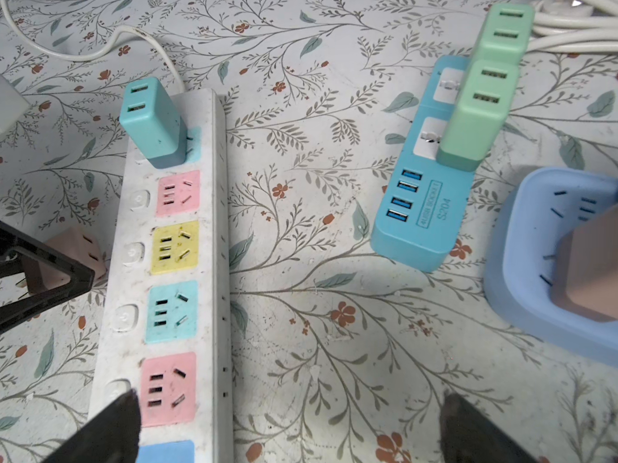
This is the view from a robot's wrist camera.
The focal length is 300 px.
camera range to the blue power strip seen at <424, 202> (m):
0.19
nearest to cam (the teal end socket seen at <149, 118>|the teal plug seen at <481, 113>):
teal plug
